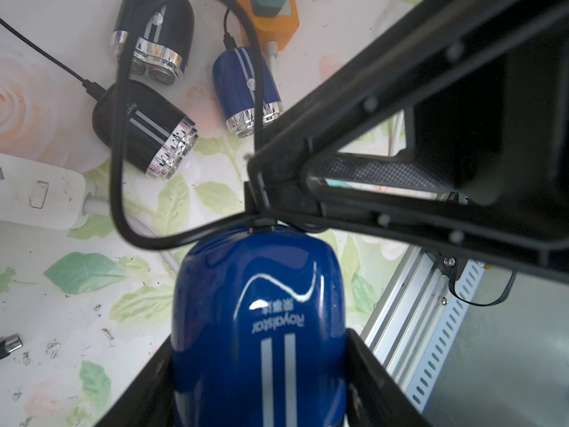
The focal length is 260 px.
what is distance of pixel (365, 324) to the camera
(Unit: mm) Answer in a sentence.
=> Measured from the camera, pixel (365, 324) is 308 millimeters away.
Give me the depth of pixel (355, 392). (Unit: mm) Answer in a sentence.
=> The camera is separated from pixel (355, 392) by 72 millimeters.
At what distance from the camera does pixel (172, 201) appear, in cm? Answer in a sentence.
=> Relative to the camera, pixel (172, 201) sits at a depth of 21.7 centimeters.
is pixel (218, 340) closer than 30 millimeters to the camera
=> No.
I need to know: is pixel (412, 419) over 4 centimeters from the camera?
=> Yes.
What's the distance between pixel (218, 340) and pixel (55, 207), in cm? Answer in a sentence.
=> The distance separating pixel (218, 340) and pixel (55, 207) is roughly 17.4 centimeters.
